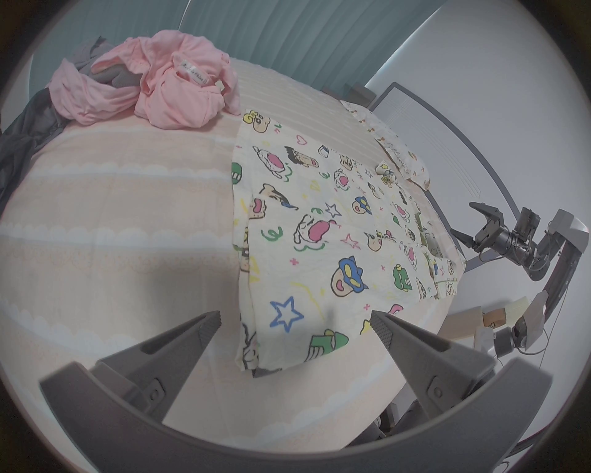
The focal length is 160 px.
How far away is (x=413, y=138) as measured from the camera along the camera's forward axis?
86.4 centimetres

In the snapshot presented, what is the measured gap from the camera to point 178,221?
115 millimetres

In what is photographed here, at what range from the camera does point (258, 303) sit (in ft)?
0.341

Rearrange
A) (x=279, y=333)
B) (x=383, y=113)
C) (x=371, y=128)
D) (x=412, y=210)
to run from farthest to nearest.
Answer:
(x=383, y=113) → (x=371, y=128) → (x=412, y=210) → (x=279, y=333)

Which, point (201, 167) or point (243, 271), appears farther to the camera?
point (201, 167)

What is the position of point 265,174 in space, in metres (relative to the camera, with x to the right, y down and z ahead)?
(-0.035, -0.076, 0.186)

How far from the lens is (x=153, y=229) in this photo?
10.2 centimetres

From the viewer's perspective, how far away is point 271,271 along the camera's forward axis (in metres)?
0.119

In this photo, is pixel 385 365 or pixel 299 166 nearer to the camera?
pixel 385 365

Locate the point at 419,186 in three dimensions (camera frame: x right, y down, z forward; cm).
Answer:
(77.2, -30.7, 80.3)

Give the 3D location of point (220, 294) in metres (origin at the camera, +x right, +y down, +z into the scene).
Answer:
(-0.054, 0.042, 0.106)

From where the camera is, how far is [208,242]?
0.393 feet

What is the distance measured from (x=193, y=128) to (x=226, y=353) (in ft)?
0.854

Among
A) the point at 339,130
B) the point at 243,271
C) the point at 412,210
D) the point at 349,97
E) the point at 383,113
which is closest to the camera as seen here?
the point at 243,271

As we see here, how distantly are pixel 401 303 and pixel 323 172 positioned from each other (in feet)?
0.756

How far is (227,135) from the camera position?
0.195 metres

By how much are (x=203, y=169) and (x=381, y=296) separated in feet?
0.821

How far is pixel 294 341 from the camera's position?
0.099 meters

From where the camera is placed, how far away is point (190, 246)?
0.111m

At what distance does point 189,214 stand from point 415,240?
0.444m

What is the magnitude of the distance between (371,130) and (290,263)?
1.001 meters

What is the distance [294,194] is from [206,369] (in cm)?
18.9

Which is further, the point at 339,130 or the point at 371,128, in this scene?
the point at 371,128
